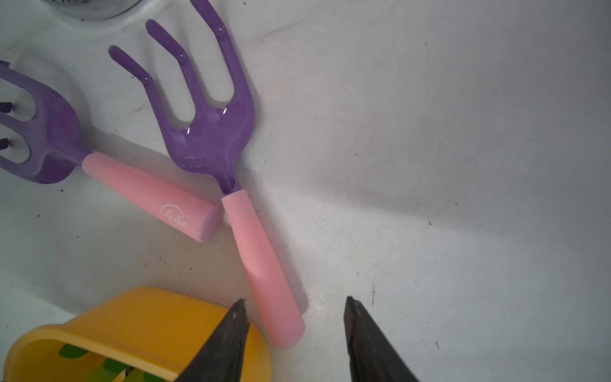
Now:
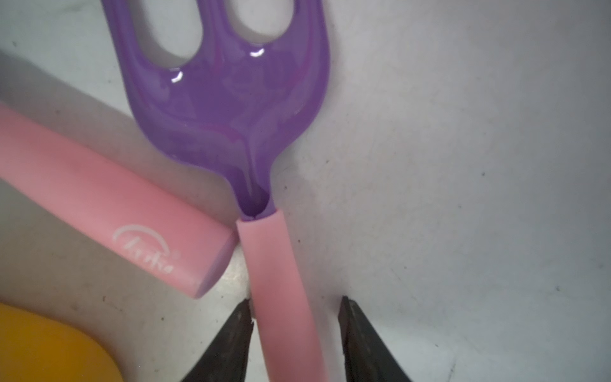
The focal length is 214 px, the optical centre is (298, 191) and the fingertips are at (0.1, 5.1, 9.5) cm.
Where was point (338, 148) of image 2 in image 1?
[270, 153]
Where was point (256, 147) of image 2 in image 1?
[225, 159]
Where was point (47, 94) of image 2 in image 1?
[129, 151]
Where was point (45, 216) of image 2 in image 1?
[131, 213]
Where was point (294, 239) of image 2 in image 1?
[255, 209]
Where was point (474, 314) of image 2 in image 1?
[377, 248]
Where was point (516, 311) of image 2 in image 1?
[405, 243]
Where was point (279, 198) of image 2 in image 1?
[243, 184]
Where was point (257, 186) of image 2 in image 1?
[229, 177]
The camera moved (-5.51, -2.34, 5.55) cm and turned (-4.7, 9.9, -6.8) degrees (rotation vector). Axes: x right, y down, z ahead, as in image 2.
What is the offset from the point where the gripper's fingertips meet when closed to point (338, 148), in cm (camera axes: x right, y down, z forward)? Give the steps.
Match in image 1: (270, 153)
Lens distortion: small
Corrected for the turn = (270, 153) rotated by (4.7, -9.9, 6.8) degrees = (236, 127)
Parallax in x = 236 - 338 = -102 px
Pixels from centre = 236 - 298 = -62 px
Depth = (focal length · move right - pixels from centre · move ahead) / parallax = (214 · (-5.51) - (-62) · 5.55) / (-102) = (-1179.14 - (-344.1)) / (-102) = -835.04 / (-102) = 8.2 cm
Right of the camera ≈ 1.5 cm
Down from the camera ≈ -1.5 cm
From the fingertips = (right, down, depth) - fingertips = (1.5, -1.5, 8.2) - (0.1, 5.1, 9.5) = (1.4, -6.6, -1.3) cm
Between the fingers? no
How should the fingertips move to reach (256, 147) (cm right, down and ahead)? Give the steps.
Match in image 1: (225, 159)
Lens distortion: small
Corrected for the turn = (225, 159) rotated by (4.7, -9.9, 6.8) degrees = (185, 126)
Parallax in x = 185 - 256 = -71 px
Pixels from centre = 185 - 298 = -113 px
Depth = (focal length · move right - pixels from centre · move ahead) / parallax = (214 · (-5.51) - (-113) · 5.55) / (-71) = (-1179.14 - (-627.15)) / (-71) = -551.99 / (-71) = 7.8 cm
Right of the camera = (x - centre x) · depth / focal length = (256 - 298) · 7.8 / 214 = -1.5 cm
Down from the camera = (y - centre y) · depth / focal length = (147 - 191) · 7.8 / 214 = -1.6 cm
From the fingertips = (right, down, depth) - fingertips = (-1.5, -1.6, 7.8) - (0.1, 5.1, 9.5) = (-1.6, -6.7, -1.7) cm
Between the fingers? no
